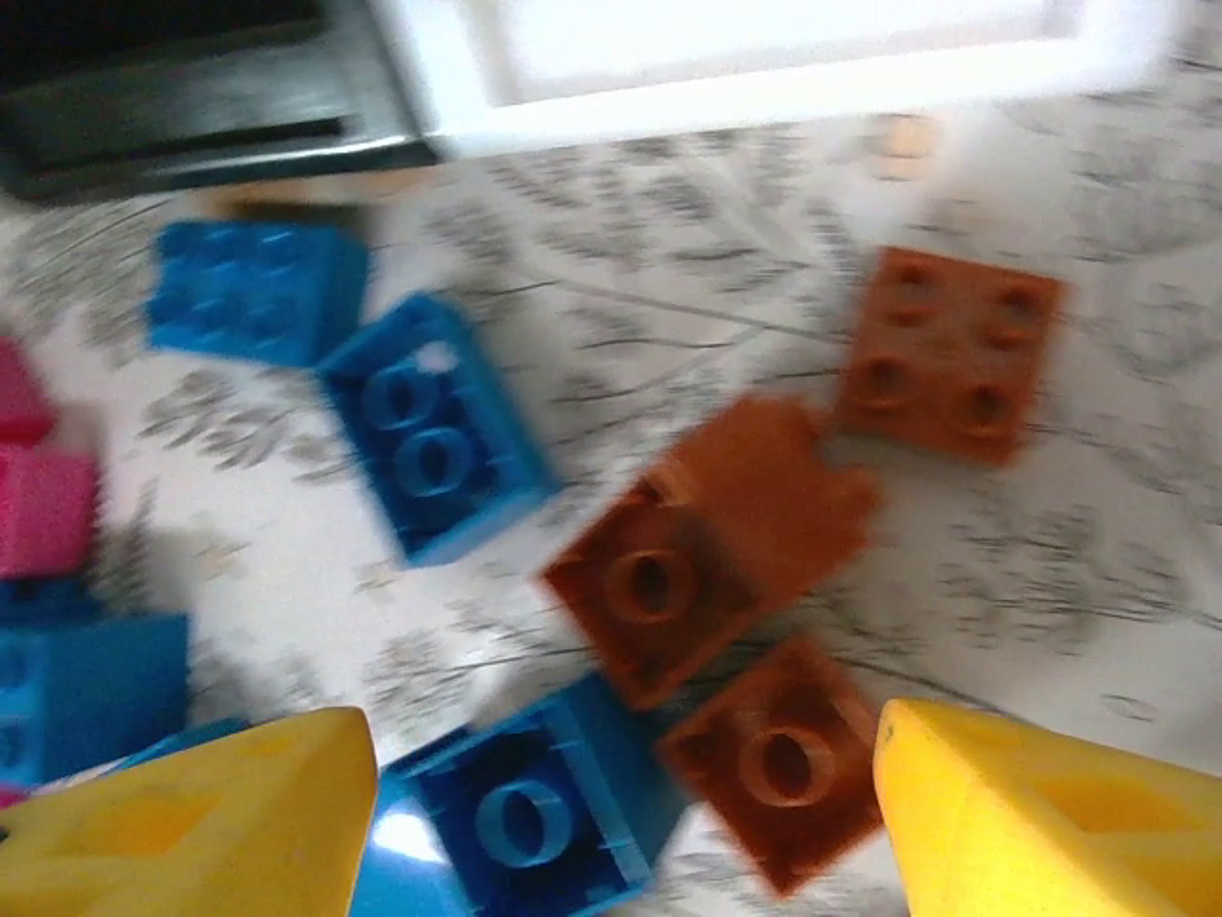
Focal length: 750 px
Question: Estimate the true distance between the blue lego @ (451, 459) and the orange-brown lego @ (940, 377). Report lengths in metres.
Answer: 0.092 m

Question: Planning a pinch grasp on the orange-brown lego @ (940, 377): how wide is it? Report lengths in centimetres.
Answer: It's about 2.9 cm across.

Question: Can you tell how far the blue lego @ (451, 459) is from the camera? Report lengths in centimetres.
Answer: Close to 15.0 cm.

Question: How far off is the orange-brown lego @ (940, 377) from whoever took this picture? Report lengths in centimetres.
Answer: Estimated at 12.1 cm.

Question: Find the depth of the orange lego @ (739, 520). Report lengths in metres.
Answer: Depth: 0.119 m.

